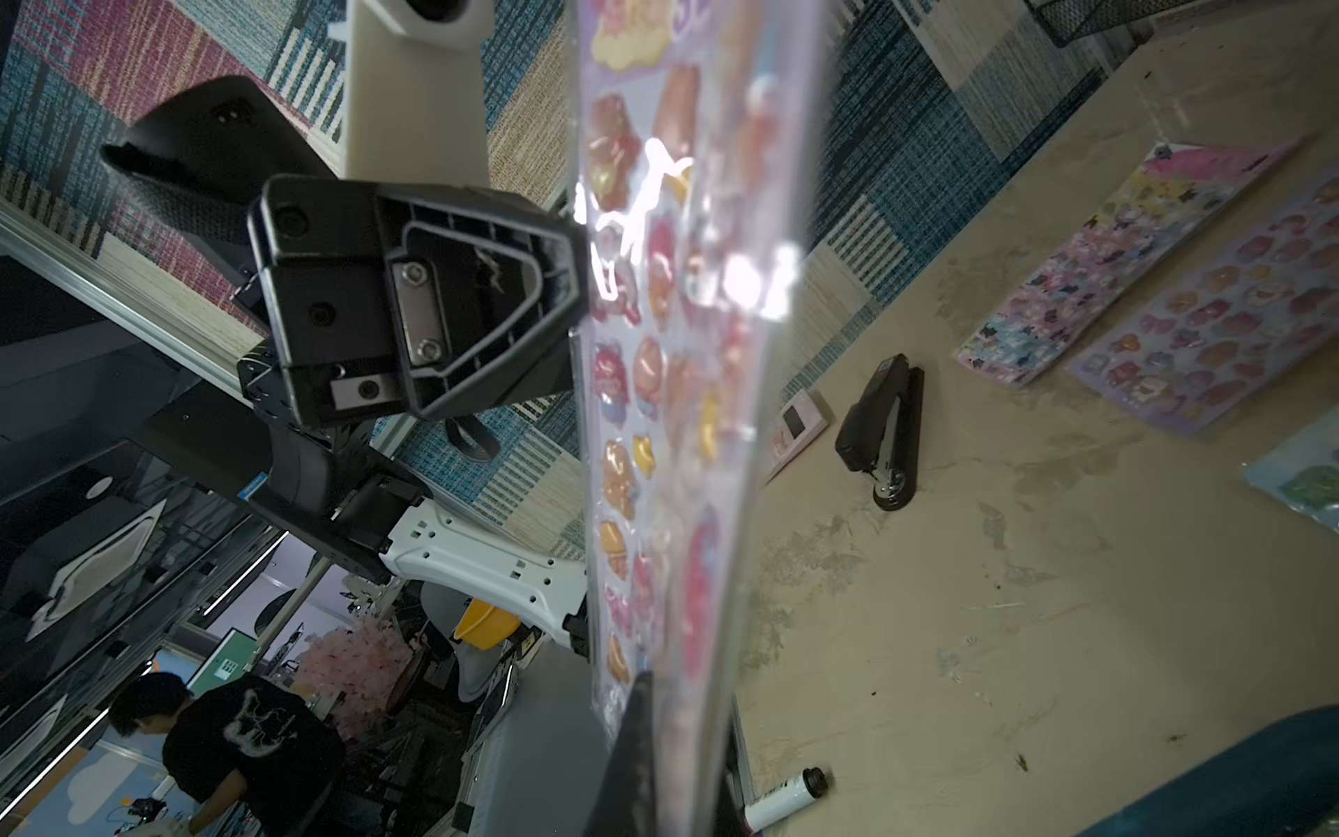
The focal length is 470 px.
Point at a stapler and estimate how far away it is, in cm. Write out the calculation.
Pixel: (881, 425)
Edge pixels: (873, 498), (883, 361)
Span in pixels = sqrt((883 - 873)^2 + (498 - 361)^2) = 137 px
Actual span ≈ 13.0 cm
Depth = focal length * actual span / span in pixels = 470 * 13.0 / 137 = 44.6 cm
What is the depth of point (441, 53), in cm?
14.7
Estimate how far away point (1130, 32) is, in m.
0.53
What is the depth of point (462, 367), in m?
0.14
